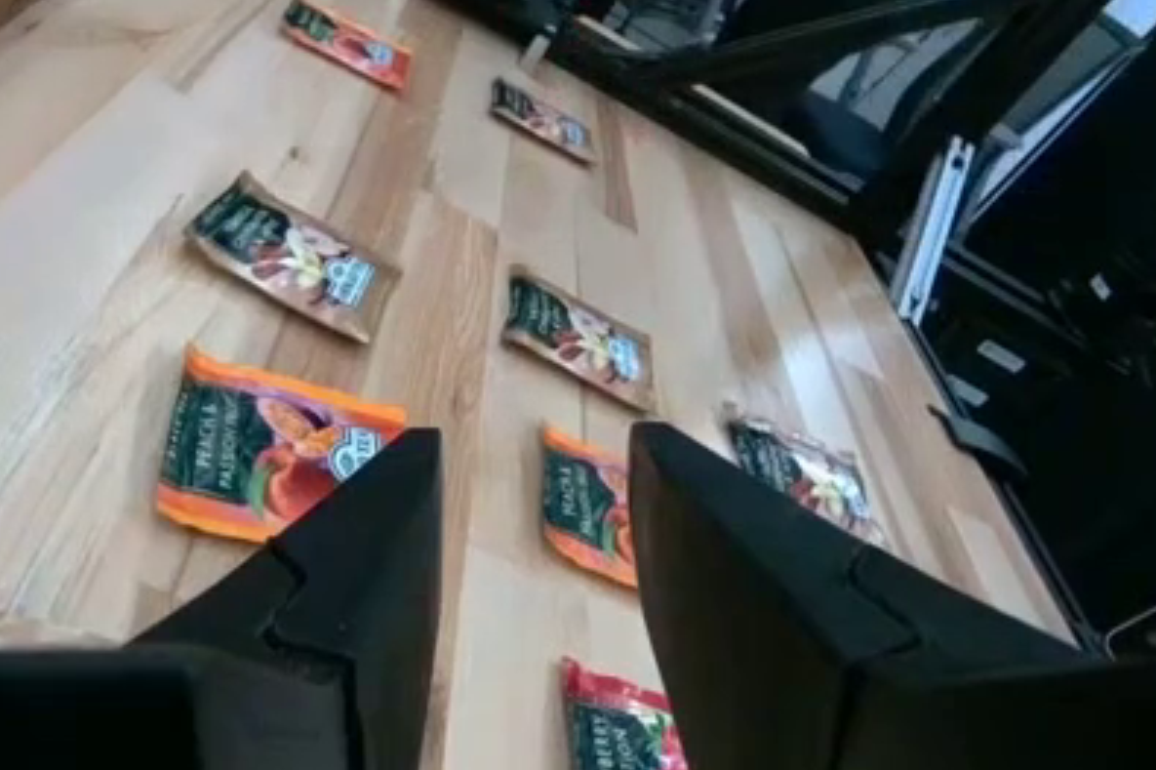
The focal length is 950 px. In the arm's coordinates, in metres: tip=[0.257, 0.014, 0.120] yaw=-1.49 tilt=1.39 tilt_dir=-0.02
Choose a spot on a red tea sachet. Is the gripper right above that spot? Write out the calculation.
Red tea sachet: pixel (270, 440)
Where the gripper would land: below the picture
Gap right in the picture ≈ -0.006 m
Gap up in the picture ≈ 0.132 m
Picture right, in the arm's axes = (cos(yaw), sin(yaw)) = (cos(-1.49), sin(-1.49)) = (0.081, -0.997)
Picture up, in the arm's axes = (-sin(yaw), cos(yaw)) = (0.997, 0.081)
Move = gap right × picture right + gap up × picture up = -0.006 × (0.081, -0.997) + 0.132 × (0.997, 0.081) = (0.131, 0.017) m
Goal = tip + move = (0.257, 0.014) + (0.131, 0.017) = (0.388, 0.031) m
Distance to move = √(0.131² + 0.017²) = 0.132 m
Lined up (within 0.02 m)? 0.132 ≥ 0.02, so no
